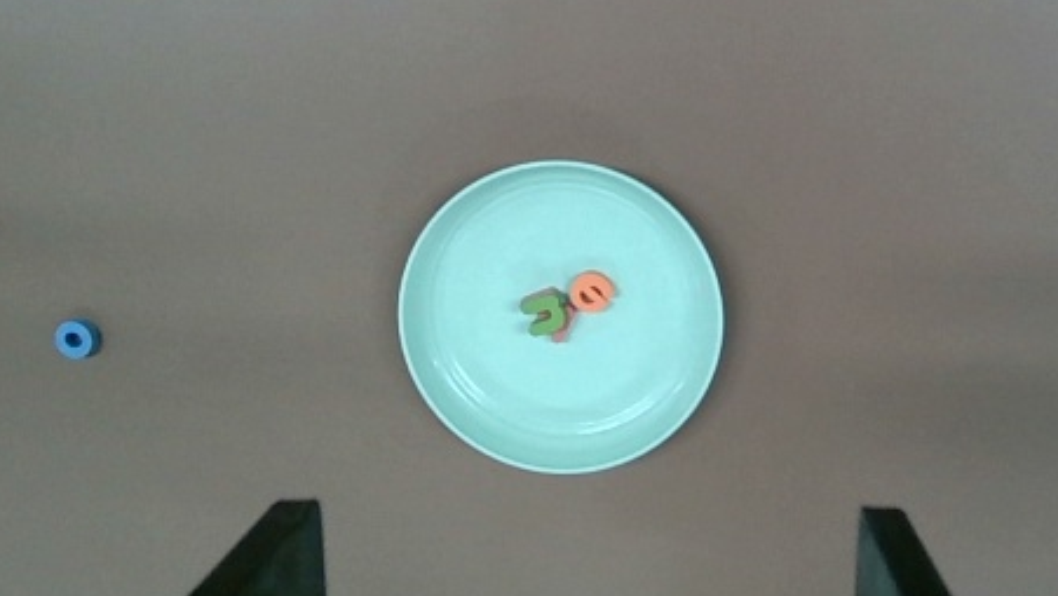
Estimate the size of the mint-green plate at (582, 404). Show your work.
True span ≈ 19.8 cm
Edges: (399, 317), (721, 317)
Span in the image = 721 - 399 = 322 px
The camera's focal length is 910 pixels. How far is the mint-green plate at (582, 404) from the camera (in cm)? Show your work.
Depth = focal length * true span / span in the image = 910 * 19.8 / 322 = 56.0 cm
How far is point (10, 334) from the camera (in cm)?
59.7
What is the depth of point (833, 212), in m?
0.560
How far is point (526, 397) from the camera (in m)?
0.586
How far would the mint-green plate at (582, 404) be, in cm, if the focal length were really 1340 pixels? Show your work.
Depth = focal length * true span / span in the image = 1340 * 19.8 / 322 = 82.4 cm
